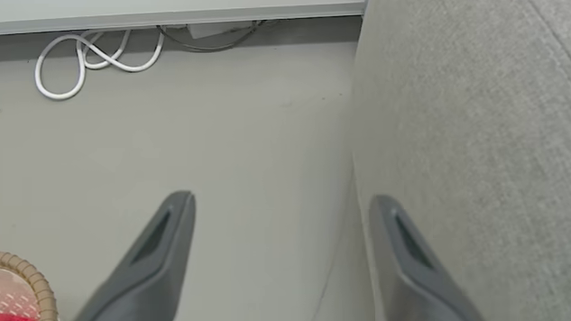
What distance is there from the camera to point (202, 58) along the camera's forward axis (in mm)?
708

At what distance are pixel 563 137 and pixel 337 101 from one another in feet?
1.642

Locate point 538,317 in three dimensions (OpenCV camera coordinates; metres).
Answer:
(0.078, 0.048, 0.131)

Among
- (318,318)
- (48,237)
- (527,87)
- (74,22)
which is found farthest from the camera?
(74,22)

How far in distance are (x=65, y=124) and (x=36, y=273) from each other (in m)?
0.370

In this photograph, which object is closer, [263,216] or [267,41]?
[263,216]

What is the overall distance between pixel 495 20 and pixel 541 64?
3.9cm

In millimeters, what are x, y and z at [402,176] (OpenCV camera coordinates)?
(65, 9, 245)

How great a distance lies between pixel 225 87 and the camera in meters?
0.660

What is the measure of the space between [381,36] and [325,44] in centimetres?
43.2

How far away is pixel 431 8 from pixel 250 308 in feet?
1.070

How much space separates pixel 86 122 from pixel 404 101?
0.505 m

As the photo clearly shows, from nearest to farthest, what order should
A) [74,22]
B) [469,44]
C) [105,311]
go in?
[105,311] < [469,44] < [74,22]

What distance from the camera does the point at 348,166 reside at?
560mm

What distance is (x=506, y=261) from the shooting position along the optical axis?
5.86 inches

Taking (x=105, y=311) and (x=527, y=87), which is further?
(x=527, y=87)

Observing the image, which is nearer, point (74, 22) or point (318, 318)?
point (318, 318)

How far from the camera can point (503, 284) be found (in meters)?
0.148

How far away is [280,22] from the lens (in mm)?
773

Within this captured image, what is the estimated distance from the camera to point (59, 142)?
0.592 m

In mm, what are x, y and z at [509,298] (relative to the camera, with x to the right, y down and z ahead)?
(75, 46, 144)

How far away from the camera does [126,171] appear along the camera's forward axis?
559 millimetres

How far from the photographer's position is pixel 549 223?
0.138 m
